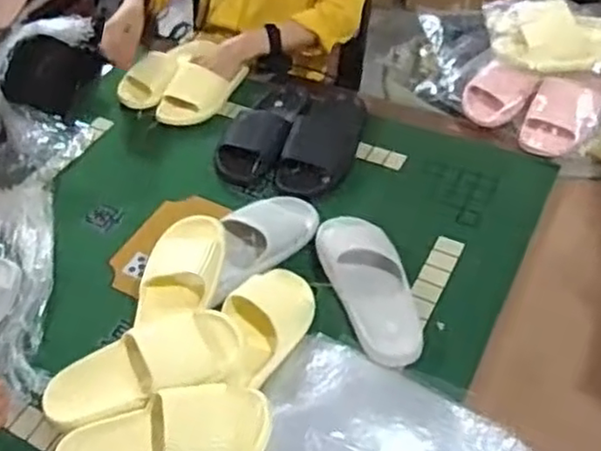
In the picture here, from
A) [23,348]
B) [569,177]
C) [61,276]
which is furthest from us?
[569,177]

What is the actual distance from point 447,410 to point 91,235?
0.562 meters

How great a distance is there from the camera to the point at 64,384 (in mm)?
798

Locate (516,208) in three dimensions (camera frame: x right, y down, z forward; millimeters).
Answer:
(317, -23, 1031)

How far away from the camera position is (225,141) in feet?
3.607

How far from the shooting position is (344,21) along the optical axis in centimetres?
127.3

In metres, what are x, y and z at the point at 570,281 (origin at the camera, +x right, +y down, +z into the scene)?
(0.357, 0.076, 0.932)

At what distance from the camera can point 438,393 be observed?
0.825 meters

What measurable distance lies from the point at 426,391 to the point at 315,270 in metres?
0.226

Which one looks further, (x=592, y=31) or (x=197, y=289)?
(x=592, y=31)

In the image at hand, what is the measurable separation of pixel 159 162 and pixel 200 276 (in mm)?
318

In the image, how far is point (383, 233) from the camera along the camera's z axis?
96.2 centimetres

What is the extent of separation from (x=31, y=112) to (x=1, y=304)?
0.428 m

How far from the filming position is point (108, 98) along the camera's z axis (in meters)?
1.248

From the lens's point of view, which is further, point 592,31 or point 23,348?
point 592,31

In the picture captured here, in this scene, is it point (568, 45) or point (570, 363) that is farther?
point (568, 45)

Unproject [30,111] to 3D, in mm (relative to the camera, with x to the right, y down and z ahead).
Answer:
(-479, -201, 1177)

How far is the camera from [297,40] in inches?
49.35

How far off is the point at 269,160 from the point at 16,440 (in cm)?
55.6

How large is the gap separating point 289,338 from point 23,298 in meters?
0.367

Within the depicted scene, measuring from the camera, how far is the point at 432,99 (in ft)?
3.977

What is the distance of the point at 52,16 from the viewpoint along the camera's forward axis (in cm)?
124.5

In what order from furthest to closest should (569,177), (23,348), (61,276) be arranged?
(569,177) > (61,276) > (23,348)
